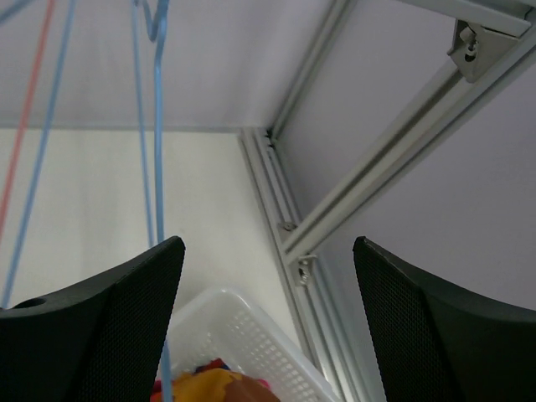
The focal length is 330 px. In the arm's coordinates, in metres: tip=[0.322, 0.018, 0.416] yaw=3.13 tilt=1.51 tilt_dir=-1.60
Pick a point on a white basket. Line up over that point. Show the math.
White basket: pixel (220, 324)
Going straight down, the gripper lands at: (190, 369)
Error right in the image ≈ 0.034 m
Error up in the image ≈ 0.058 m
Image right, in the arm's axes = (cos(yaw), sin(yaw)) = (cos(3.13), sin(3.13)) = (-1.000, 0.012)
Image up, in the arm's axes = (-sin(yaw), cos(yaw)) = (-0.012, -1.000)
Move = error right × image right + error up × image up = 0.034 × (-1.000, 0.012) + 0.058 × (-0.012, -1.000) = (-0.035, -0.058) m
New position = tip + move = (0.322, 0.018) + (-0.035, -0.058) = (0.287, -0.040) m
Length of the move = √((-0.035)² + (-0.058)²) = 0.068 m
Lined up already (within 0.02 m)? 0.068 ≥ 0.02, so no
